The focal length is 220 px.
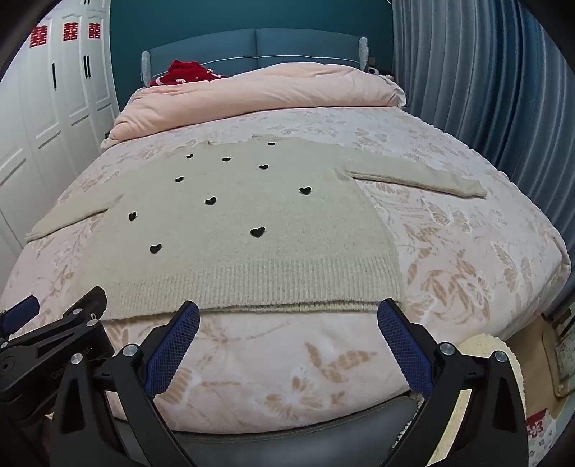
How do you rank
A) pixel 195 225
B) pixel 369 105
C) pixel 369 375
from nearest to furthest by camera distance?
pixel 369 375 → pixel 195 225 → pixel 369 105

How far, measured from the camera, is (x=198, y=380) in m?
0.173

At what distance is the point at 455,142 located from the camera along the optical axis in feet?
2.439

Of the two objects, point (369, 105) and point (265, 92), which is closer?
point (265, 92)

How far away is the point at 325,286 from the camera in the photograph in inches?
9.45

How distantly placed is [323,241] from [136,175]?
1.761 ft

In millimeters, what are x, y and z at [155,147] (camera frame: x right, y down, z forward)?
(-486, -344, 656)

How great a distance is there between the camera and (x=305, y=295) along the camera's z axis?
232mm

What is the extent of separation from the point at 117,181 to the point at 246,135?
16.76 inches

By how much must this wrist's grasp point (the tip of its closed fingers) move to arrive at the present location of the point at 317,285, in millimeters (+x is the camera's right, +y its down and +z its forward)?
(30, 11, 110)

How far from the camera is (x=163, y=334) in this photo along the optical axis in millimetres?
75

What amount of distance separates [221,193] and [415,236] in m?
0.335

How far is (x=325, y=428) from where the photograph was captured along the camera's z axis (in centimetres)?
16.4

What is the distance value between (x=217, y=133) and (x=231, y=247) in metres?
0.604

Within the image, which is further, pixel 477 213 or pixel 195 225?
pixel 477 213

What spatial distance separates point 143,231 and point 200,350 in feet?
0.746

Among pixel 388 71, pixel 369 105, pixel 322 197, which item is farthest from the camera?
pixel 388 71

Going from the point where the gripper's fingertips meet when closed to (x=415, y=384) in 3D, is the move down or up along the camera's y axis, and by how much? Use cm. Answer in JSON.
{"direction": "down", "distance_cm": 1.7}

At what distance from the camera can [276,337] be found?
20.8 centimetres

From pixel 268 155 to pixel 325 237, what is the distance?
0.300 metres

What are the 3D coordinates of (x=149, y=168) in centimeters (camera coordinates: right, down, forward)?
(-38.8, -20.4, 50.8)

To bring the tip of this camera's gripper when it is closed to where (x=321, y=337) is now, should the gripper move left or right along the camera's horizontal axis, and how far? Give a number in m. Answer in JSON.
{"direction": "right", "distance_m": 0.032}

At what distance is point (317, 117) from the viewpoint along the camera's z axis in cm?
84.7

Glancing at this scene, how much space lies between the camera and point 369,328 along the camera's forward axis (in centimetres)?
21.2

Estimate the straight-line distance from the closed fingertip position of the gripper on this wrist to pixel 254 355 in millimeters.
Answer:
104

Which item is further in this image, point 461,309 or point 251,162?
point 251,162

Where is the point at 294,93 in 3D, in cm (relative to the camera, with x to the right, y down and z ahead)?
(2.9, -74.9, 94.9)
